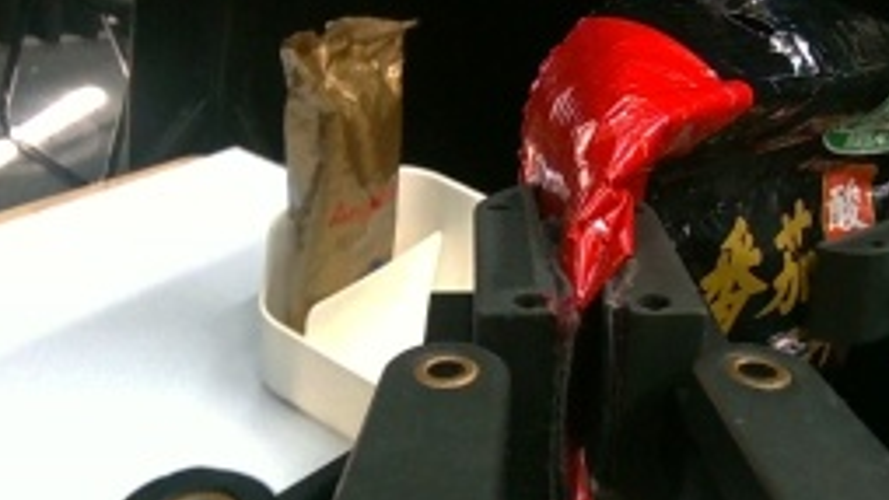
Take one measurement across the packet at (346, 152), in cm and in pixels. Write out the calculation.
Real size ~ 13.1 cm
Endpoints: (346, 19), (346, 284)
Size in pixels = 284 - 19 = 265 px
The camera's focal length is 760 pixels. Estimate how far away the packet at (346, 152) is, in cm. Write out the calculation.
Depth = focal length * real size / size in pixels = 760 * 13.1 / 265 = 37.6 cm
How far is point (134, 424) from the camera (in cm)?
35.1
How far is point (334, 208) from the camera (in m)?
0.356
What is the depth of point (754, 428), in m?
0.064
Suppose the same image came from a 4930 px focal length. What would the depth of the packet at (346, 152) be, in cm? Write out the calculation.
Depth = focal length * real size / size in pixels = 4930 * 13.1 / 265 = 243.7 cm
